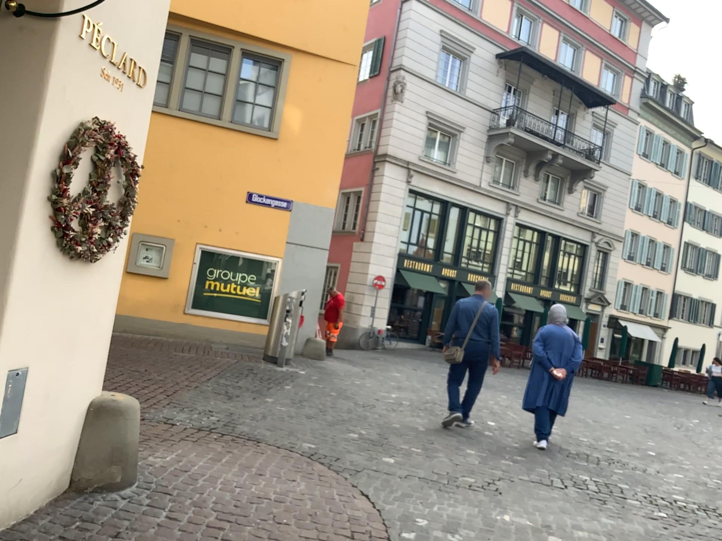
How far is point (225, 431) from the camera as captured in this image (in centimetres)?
498

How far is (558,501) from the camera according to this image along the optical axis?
422 centimetres

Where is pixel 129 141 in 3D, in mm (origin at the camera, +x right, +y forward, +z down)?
(-1158, 3109, -667)

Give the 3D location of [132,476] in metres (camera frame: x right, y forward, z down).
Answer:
(-1.25, 3.40, 1.15)

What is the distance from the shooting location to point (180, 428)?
4.86 meters

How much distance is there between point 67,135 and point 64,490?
1.80 metres

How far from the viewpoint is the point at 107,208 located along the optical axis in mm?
2984

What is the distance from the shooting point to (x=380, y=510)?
380 centimetres

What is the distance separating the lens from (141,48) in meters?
3.10

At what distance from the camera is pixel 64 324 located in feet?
9.31

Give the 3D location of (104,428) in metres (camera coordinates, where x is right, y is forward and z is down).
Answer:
(-1.35, 3.25, 0.85)

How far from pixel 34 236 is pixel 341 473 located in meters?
2.78

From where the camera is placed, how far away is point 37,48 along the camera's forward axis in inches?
96.1

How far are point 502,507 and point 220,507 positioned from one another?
1.88 meters

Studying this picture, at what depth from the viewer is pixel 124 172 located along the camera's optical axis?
307 centimetres
